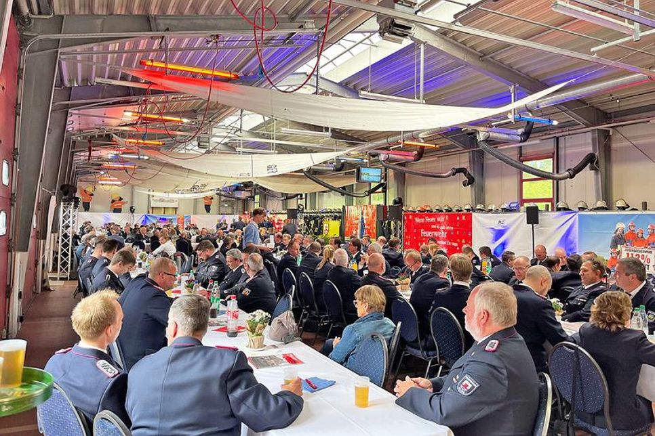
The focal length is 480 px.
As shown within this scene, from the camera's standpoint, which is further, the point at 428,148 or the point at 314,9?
the point at 428,148

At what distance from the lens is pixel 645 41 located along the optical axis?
24.2 ft

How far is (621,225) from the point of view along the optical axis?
9.07 meters

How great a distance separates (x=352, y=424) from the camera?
1.98m

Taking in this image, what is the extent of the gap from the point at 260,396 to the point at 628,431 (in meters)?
2.18

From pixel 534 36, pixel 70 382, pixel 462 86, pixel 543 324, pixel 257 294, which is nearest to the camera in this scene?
pixel 70 382

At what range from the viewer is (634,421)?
8.78 ft

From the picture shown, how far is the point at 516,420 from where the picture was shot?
192 centimetres

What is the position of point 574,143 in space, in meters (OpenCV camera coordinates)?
(6.29, -1.89, 12.17)

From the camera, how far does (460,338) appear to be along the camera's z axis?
3.74 meters

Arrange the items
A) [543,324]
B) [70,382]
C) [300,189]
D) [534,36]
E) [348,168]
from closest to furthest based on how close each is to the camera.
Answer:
[70,382] → [543,324] → [534,36] → [300,189] → [348,168]

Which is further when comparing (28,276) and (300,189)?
(300,189)

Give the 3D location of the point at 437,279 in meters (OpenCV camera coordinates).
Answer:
(1.10, 0.61, 4.77)

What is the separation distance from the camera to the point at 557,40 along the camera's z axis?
793 centimetres

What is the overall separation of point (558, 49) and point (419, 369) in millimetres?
3964

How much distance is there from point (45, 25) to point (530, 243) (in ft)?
32.8

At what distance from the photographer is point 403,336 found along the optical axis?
4434mm

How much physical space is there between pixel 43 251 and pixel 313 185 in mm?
8075

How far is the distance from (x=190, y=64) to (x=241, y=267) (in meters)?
3.64

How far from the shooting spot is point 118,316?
2209 mm

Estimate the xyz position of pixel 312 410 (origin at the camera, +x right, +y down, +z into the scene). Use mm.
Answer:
(-65, 861, 2137)

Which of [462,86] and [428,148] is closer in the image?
[462,86]

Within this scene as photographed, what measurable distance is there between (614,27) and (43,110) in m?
6.43
